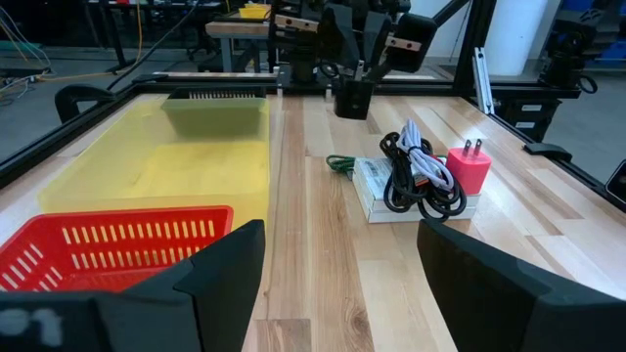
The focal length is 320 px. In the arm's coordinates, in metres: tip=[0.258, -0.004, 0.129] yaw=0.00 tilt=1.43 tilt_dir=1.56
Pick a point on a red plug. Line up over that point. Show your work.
Red plug: pixel (468, 168)
Where the gripper would land: below the image
Offset right in the image ≈ 0.141 m
Offset up in the image ≈ 0.189 m
Image right, in the arm's axes = (cos(yaw), sin(yaw)) = (cos(0.00), sin(0.00)) = (1.000, 0.000)
Image up, in the arm's axes = (-sin(yaw), cos(yaw)) = (0.000, 1.000)
Move = offset right · image right + offset up · image up = 0.141 · (1.000, 0.000) + 0.189 · (0.000, 1.000) = (0.141, 0.189) m
New position = tip + move = (0.258, -0.004) + (0.141, 0.189) = (0.399, 0.185) m
Length of the move = √(0.141² + 0.189²) = 0.236 m
Lined up before the move (within 0.02 m)? 0.236 ≥ 0.02, so no
